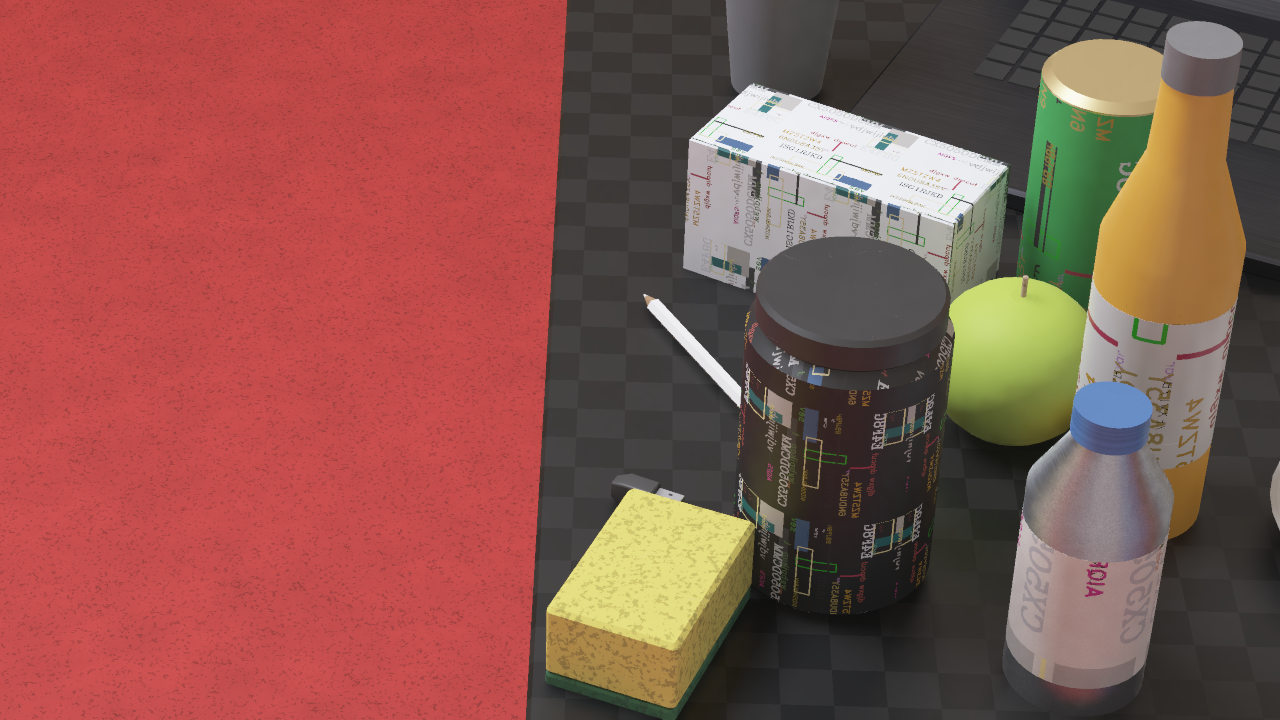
Range to the box located at [834, 187]? In m, please. Return JSON.
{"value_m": 1.36}
the depth at the bottle located at [1089, 559]? In m, please. Return JSON.
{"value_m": 1.14}
Which is at less depth: the sponge located at [649, 604] or pixel [1045, 241]? Return JSON.
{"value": "sponge located at [649, 604]"}
How far from the camera would you say pixel [345, 357] is? In m, please. Return JSON.
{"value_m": 2.87}
Where along the depth axis is pixel [1110, 162], counting from the camera? In m, please. Return JSON.
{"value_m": 1.35}
What's the camera's distance to pixel [743, 515]? In m, please. Return JSON.
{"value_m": 1.23}
What's the depth to pixel [950, 335]? In m, please. Return JSON.
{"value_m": 1.19}
farther from camera: pixel [243, 315] than pixel [1112, 490]? Return JSON.
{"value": true}
